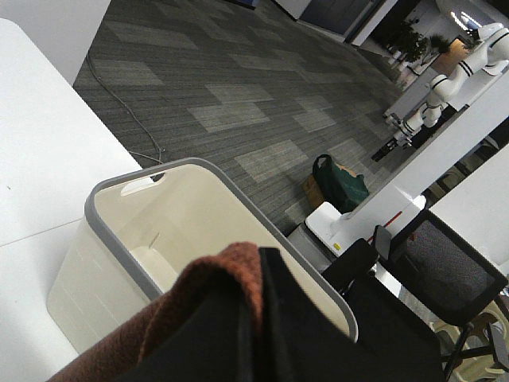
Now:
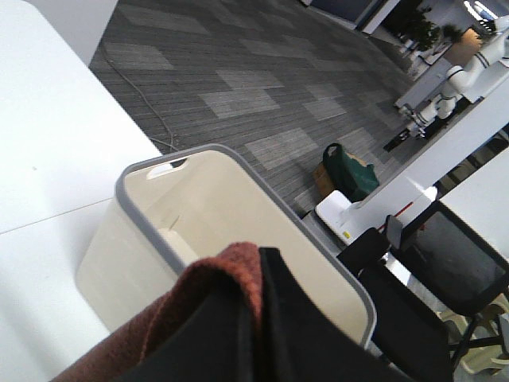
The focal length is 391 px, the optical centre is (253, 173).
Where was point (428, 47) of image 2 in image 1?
[416, 57]
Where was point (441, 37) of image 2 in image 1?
[428, 47]
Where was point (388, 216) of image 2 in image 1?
[377, 227]
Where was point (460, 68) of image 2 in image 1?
[444, 76]
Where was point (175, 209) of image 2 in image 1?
[154, 226]
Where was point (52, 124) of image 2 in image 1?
[28, 142]
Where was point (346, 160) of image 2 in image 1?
[336, 171]
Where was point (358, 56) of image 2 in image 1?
[347, 68]
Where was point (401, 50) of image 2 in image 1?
[389, 61]
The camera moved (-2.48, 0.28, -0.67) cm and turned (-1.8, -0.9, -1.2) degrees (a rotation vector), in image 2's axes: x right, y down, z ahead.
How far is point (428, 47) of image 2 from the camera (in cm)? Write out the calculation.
Same point in image 1: (416, 57)
Lens distortion: small
With the camera's turn undone = (416, 57) rotated by (1.8, 0.9, 1.2) degrees = (427, 46)
Parallax in x = 427 - 428 = -1 px, too small to triangulate
Depth ~ 682.0 cm
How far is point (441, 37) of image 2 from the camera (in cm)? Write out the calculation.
Same point in image 1: (428, 47)
Lens distortion: small
With the camera's turn undone = (428, 47) rotated by (1.8, 0.9, 1.2) degrees = (440, 36)
Parallax in x = 440 - 441 = -1 px, too small to triangulate
Depth ~ 670.5 cm
